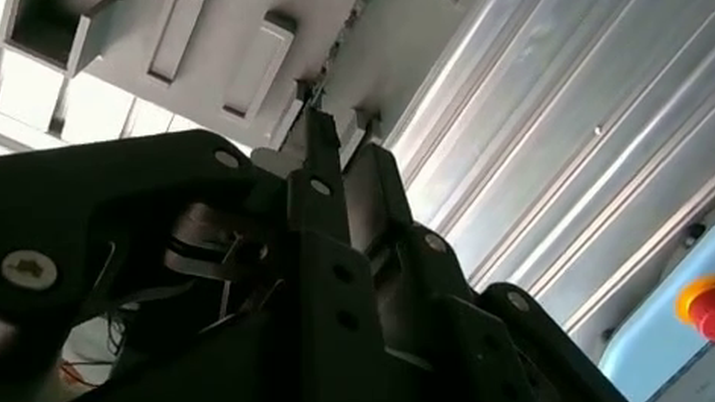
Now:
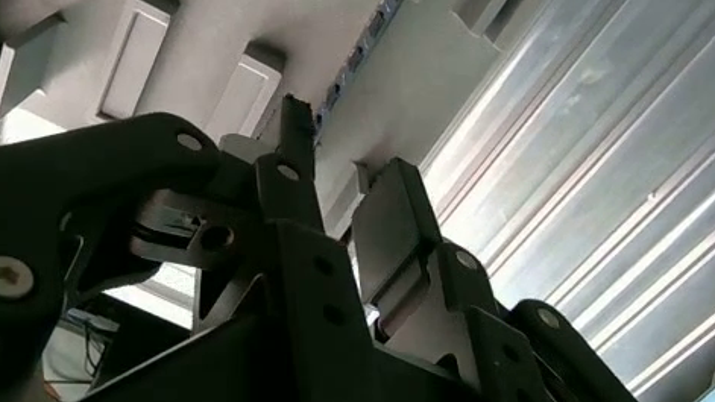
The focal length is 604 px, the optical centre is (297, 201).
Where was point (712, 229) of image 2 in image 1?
[648, 159]
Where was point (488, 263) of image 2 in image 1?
[466, 192]
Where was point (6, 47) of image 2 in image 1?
[84, 17]
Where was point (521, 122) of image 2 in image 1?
[486, 70]
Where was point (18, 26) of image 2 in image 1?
[85, 4]
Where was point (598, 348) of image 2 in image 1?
[563, 265]
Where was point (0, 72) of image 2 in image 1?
[78, 37]
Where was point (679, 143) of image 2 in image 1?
[615, 84]
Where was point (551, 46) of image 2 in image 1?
[506, 7]
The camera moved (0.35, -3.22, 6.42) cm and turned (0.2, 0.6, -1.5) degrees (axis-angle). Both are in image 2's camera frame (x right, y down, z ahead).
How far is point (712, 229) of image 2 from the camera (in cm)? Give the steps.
Match in image 1: (648, 159)
Lens distortion: small
Without the rotation = (648, 159) rotated by (-0.2, -0.6, 1.5) degrees = (640, 170)
Disparity in x = 640 - 712 = -72 px
Pixels from centre = 640 - 297 = 343 px
Depth = (focal length * move right - pixels from centre * move ahead) / disparity = (604 * 0.35 - 343 * 6.42) / (-72) = (211.4 - 2202.06) / (-72) = -1990.66 / (-72) = 27.6 cm
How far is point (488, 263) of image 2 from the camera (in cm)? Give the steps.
Match in image 1: (466, 192)
Lens distortion: small
Without the rotation = (466, 192) rotated by (-0.2, -0.6, 1.5) degrees = (459, 198)
Disparity in y = 198 - 263 = -65 px
Pixels from centre = 198 - 201 = -3 px
Depth = (focal length * move down - pixels from centre * move ahead) / disparity = (604 * (-3.22) - (-3) * 6.42) / (-65) = (-1944.88 - (-19.26)) / (-65) = -1925.62 / (-65) = 29.6 cm
